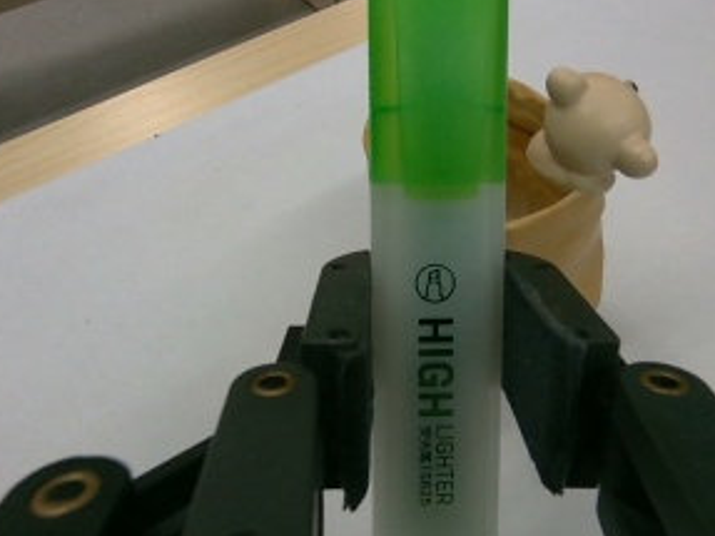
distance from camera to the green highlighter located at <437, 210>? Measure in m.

0.085 m

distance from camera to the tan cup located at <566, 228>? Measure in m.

0.150 m

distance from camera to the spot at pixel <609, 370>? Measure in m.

0.072 m

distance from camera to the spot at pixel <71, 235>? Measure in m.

0.281 m

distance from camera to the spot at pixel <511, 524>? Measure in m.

0.171 m

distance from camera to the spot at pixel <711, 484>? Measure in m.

0.052 m

